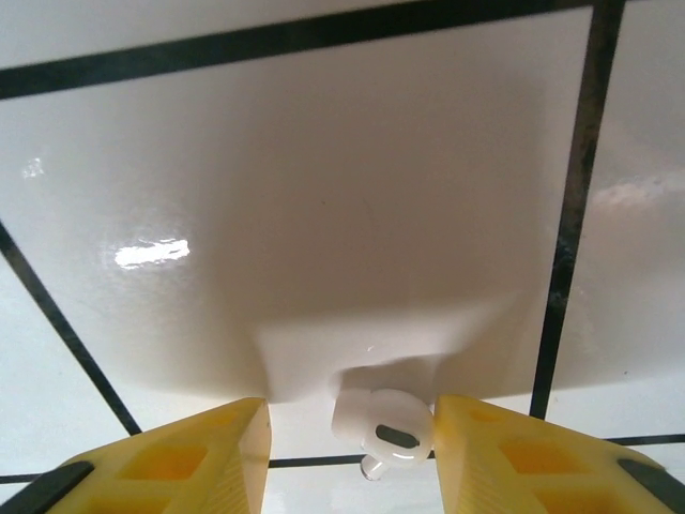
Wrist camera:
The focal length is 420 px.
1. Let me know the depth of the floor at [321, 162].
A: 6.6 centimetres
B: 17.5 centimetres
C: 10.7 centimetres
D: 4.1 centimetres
A
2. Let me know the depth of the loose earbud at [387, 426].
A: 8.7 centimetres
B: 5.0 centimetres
A
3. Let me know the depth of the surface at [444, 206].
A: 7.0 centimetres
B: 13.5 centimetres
A
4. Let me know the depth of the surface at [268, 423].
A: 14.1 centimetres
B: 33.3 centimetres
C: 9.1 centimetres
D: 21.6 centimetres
C
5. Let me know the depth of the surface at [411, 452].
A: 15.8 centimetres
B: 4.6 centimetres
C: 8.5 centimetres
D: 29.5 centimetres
C
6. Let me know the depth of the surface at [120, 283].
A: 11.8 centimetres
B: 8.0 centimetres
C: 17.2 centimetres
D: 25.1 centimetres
B
